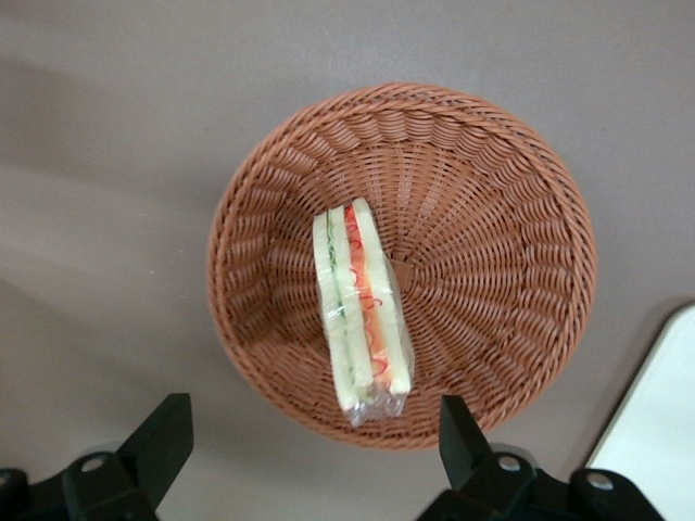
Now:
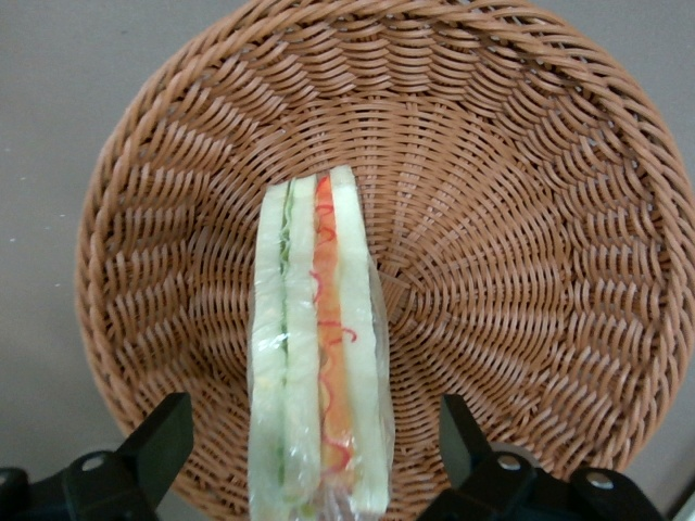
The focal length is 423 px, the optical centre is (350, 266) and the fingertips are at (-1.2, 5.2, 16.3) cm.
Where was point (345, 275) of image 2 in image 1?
[371, 267]
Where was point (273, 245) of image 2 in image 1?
[325, 255]
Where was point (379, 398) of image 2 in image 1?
[399, 334]
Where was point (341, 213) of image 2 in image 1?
[363, 229]
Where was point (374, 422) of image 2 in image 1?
[398, 347]
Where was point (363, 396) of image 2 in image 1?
[390, 334]
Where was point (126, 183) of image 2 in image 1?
[243, 201]
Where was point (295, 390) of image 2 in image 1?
[352, 335]
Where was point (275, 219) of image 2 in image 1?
[323, 238]
